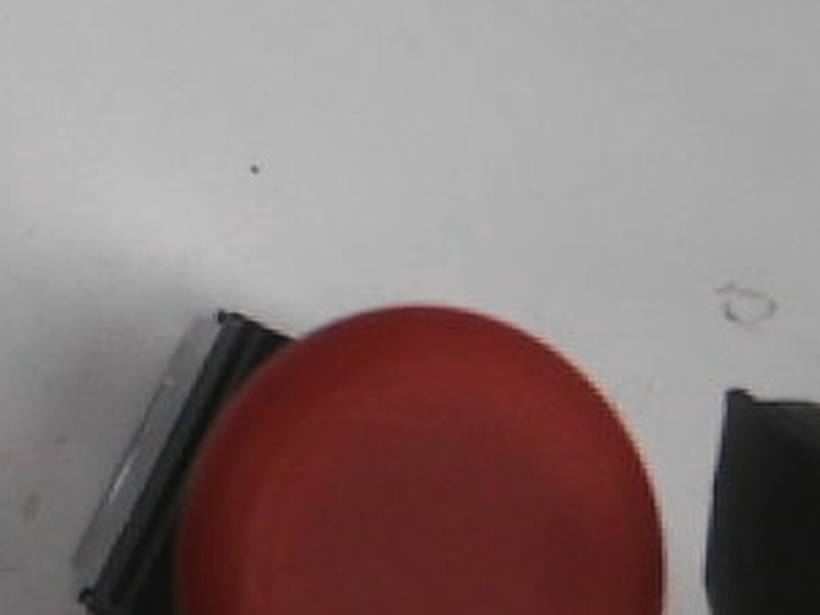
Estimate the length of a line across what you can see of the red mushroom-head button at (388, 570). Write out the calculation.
Physical size: about 3.9 cm
Opposite edges: (178, 570), (663, 570)
Size in pixels = 663 - 178 = 485 px
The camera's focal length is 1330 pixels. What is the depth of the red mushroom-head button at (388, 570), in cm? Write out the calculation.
Depth = focal length * physical size / size in pixels = 1330 * 3.9 / 485 = 10.7 cm
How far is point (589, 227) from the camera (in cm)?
19.5
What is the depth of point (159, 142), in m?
0.18
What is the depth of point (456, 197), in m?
0.19
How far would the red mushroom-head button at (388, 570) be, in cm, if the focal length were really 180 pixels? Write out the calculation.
Depth = focal length * physical size / size in pixels = 180 * 3.9 / 485 = 1.4 cm
